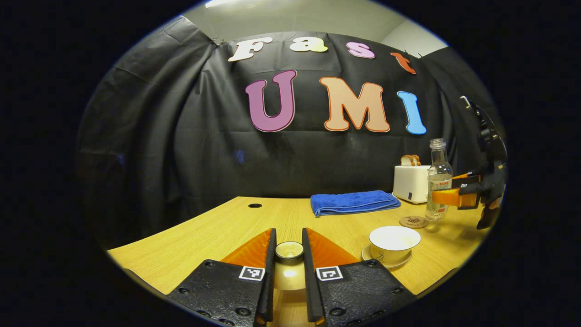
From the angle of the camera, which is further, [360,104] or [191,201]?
[360,104]

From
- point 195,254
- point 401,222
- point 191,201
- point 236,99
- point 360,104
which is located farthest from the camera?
point 236,99

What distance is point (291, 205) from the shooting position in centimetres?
55.7

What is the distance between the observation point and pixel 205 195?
575 millimetres

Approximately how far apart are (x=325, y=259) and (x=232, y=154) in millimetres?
670

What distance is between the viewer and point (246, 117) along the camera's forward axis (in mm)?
665

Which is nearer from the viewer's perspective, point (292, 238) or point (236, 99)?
point (292, 238)

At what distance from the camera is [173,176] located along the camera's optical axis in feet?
1.542

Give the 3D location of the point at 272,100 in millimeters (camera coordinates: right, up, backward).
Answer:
(-81, 330, -615)

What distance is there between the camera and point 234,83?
2.147 ft

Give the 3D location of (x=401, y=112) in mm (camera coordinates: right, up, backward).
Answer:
(582, 308, -563)

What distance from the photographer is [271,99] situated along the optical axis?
0.617 m

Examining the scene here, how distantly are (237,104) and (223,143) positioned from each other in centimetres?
24.1

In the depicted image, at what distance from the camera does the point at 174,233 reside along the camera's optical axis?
0.229 m

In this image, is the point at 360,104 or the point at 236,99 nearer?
the point at 360,104

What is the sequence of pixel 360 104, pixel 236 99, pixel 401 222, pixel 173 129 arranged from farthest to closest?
pixel 236 99 → pixel 360 104 → pixel 173 129 → pixel 401 222

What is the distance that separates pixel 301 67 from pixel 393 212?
2.812 ft

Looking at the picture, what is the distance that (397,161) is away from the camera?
1.909 ft

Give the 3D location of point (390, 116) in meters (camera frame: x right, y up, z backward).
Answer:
(0.504, 0.268, -0.577)

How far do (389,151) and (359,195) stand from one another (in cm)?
28.9

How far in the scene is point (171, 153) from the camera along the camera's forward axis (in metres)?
0.463

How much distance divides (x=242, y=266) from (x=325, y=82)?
30.61 inches

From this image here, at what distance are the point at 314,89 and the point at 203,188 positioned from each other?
2.452 feet
